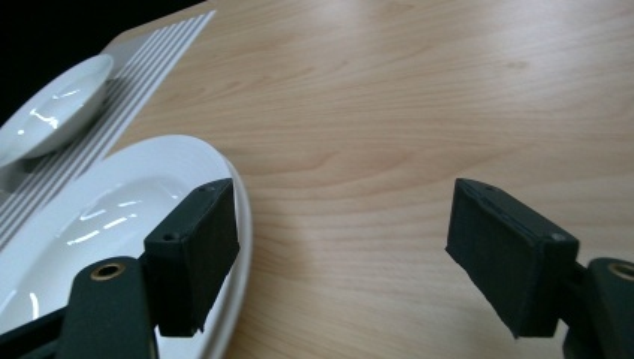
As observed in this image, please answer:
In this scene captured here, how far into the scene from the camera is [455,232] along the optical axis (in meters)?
0.095

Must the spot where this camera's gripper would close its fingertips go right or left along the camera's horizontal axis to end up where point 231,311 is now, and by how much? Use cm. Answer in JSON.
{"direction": "left", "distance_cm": 4.2}

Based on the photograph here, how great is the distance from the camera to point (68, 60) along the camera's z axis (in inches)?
42.59

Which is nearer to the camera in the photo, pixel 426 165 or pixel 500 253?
pixel 500 253

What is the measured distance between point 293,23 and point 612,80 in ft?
0.931

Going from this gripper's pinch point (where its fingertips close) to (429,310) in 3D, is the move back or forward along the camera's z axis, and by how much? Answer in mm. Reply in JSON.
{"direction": "forward", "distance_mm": 26}

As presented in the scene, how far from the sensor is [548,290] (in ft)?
0.221

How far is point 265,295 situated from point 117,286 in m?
0.122

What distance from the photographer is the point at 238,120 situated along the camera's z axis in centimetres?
28.5

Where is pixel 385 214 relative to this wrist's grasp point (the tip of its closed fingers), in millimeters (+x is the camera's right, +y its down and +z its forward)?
(28, 12, 61)

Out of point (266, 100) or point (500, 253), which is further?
point (266, 100)

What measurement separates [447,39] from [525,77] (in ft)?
0.220

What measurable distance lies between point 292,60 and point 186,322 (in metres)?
0.275

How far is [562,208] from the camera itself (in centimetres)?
13.9

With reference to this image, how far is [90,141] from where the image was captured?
0.399 meters

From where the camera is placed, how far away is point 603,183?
13.8cm

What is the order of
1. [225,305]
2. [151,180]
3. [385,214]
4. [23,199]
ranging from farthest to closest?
[23,199] > [151,180] > [385,214] > [225,305]

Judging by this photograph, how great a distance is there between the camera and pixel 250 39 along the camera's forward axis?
0.378 meters

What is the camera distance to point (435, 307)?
0.452 ft

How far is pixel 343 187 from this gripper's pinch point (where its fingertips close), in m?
0.083

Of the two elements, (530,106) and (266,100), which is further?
(266,100)

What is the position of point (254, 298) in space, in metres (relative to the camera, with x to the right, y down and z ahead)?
(-0.033, 0.065, 0.177)

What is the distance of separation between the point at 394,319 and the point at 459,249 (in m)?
0.064

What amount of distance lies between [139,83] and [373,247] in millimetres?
427

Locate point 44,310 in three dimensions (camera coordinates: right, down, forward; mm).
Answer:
(-173, 84, 205)

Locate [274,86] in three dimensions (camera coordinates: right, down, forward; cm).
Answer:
(-3.8, -8.4, 29.3)

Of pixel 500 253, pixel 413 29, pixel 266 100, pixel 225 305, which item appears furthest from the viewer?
pixel 266 100
